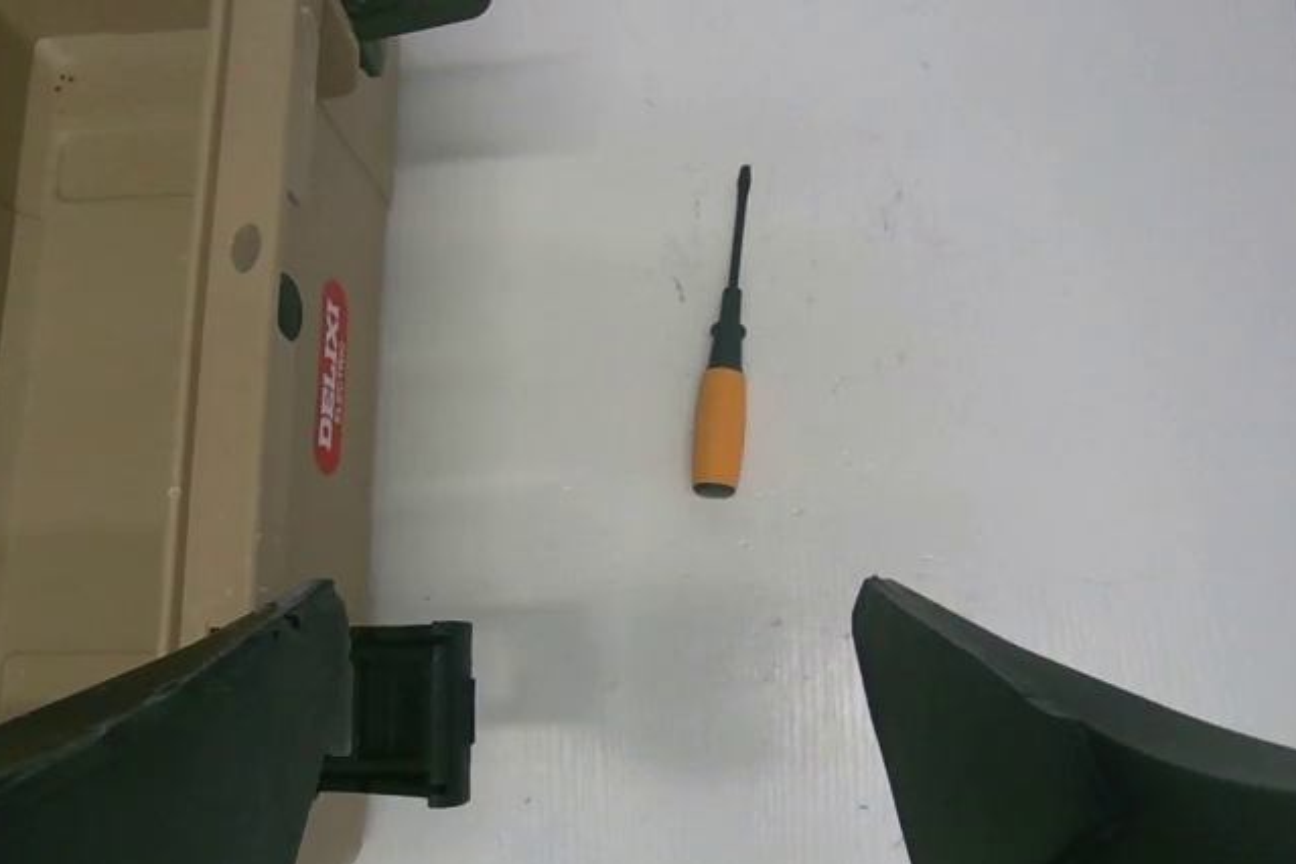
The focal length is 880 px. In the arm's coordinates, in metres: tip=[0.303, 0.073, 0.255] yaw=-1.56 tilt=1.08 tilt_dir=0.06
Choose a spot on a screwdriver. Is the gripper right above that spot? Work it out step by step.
Screwdriver: at (718, 424)
Spot straight below the gripper: (658, 641)
Gap right in the picture ≈ 0.028 m
Gap up in the picture ≈ 0.091 m
Picture right, in the arm's axes = (cos(yaw), sin(yaw)) = (cos(-1.56), sin(-1.56)) = (0.011, -1.000)
Picture up, in the arm's axes = (-sin(yaw), cos(yaw)) = (1.000, 0.011)
Move = gap right * picture right + gap up * picture up = 0.028 * (0.011, -1.000) + 0.091 * (1.000, 0.011) = (0.091, -0.027) m
Target = tip + move = (0.303, 0.073) + (0.091, -0.027) = (0.394, 0.046) m
Length of the move = sqrt(0.091^2 + (-0.027)^2) = 0.095 m
Lined up (within 0.02 m)? 0.095 >= 0.02, so no
